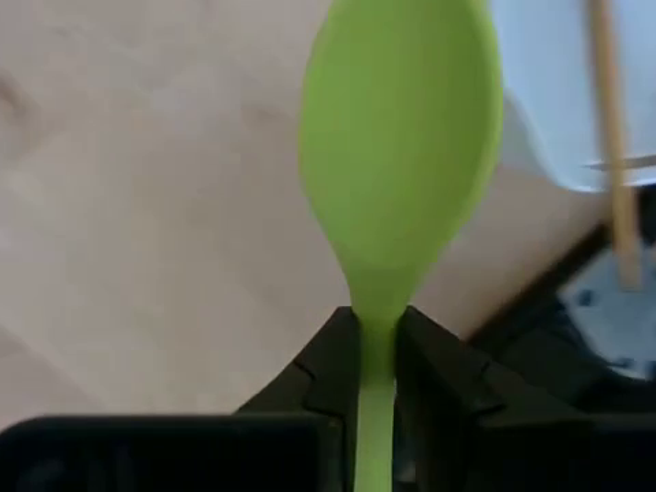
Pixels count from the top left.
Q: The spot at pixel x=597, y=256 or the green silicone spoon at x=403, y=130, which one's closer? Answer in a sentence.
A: From the camera's viewpoint, the closer of the green silicone spoon at x=403, y=130 and the spot at pixel x=597, y=256 is the green silicone spoon at x=403, y=130.
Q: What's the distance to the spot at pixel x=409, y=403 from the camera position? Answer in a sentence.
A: The camera's distance to the spot at pixel x=409, y=403 comes out to 8.7 centimetres.
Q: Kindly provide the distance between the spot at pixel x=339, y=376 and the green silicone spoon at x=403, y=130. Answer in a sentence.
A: The estimated distance from the green silicone spoon at x=403, y=130 to the spot at pixel x=339, y=376 is 5.0 centimetres.
